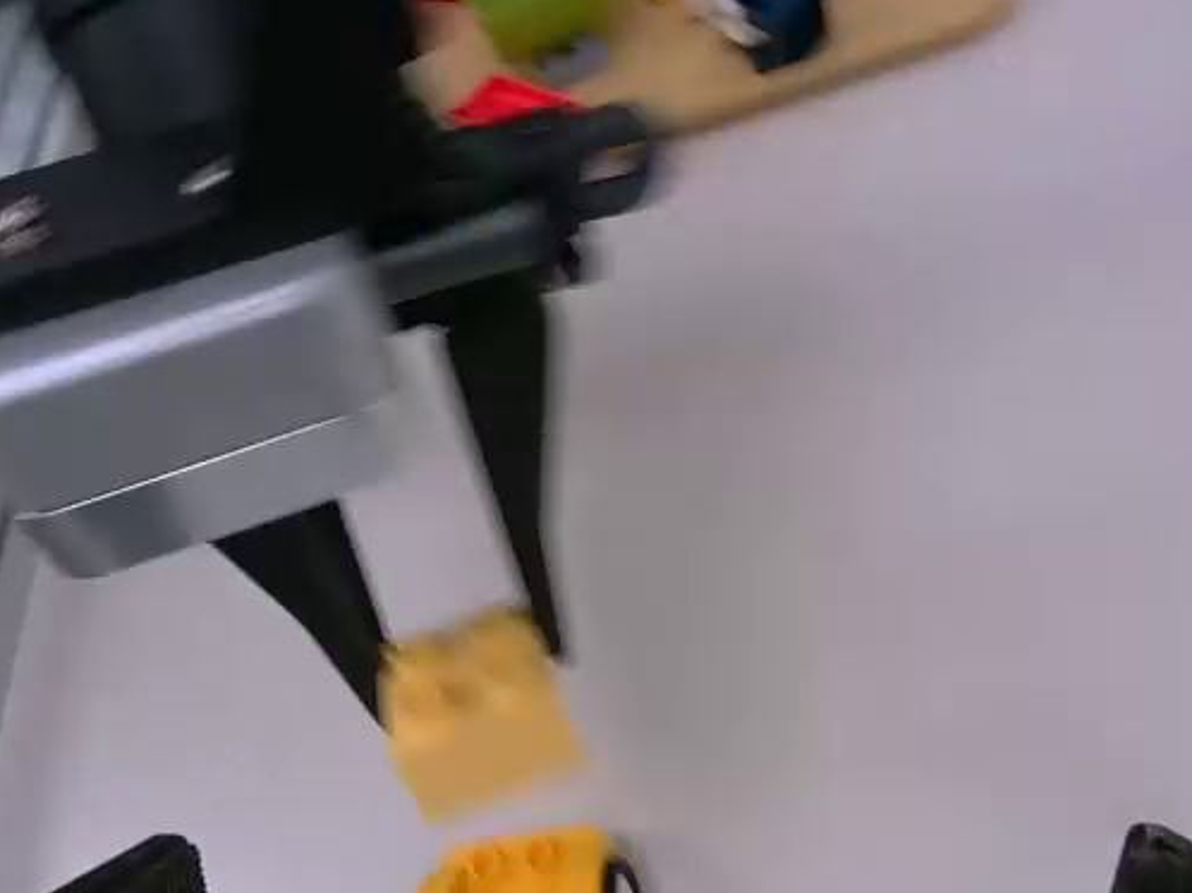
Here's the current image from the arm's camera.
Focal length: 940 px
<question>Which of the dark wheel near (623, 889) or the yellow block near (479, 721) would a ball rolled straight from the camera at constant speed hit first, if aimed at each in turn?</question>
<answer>the yellow block</answer>
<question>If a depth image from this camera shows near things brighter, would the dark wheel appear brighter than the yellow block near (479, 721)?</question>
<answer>no</answer>
